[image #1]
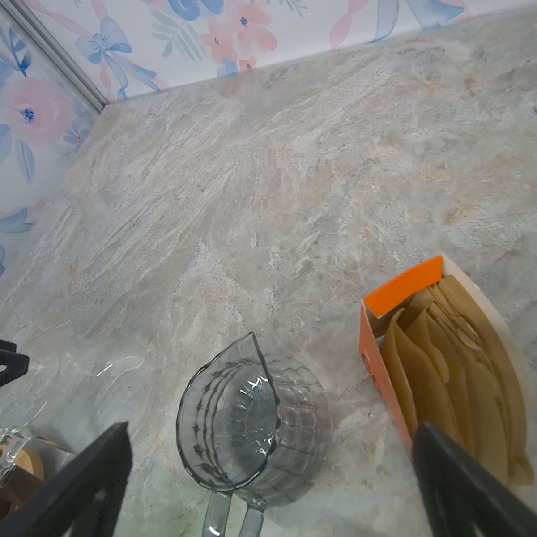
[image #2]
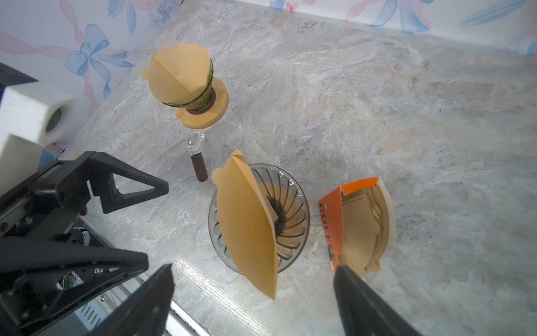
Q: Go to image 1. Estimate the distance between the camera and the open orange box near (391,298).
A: It's roughly 17.6 cm from the lens.
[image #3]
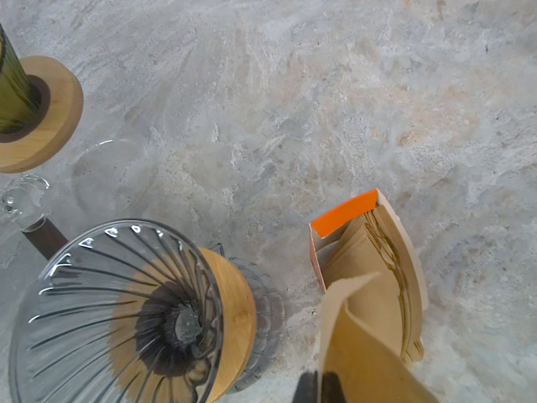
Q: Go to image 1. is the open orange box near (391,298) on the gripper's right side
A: Yes.
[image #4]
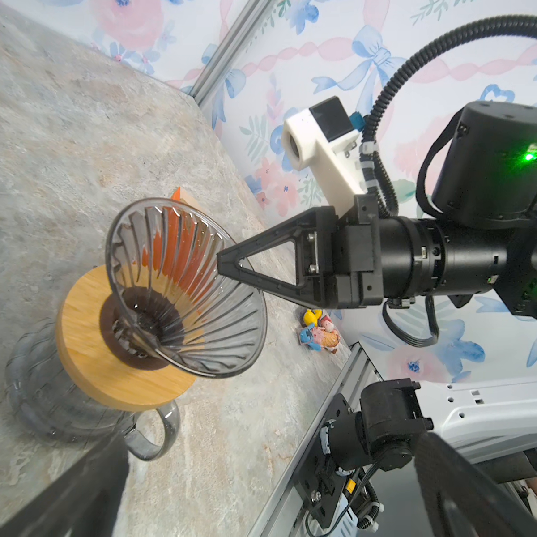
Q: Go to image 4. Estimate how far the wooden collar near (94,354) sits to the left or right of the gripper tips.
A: Probably 10.5 cm to the left.
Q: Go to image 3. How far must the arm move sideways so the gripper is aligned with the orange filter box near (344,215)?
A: Looks like 2.1 cm to the right.
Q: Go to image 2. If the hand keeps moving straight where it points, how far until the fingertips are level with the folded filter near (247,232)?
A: Roughly 6.1 cm ahead of the tips.
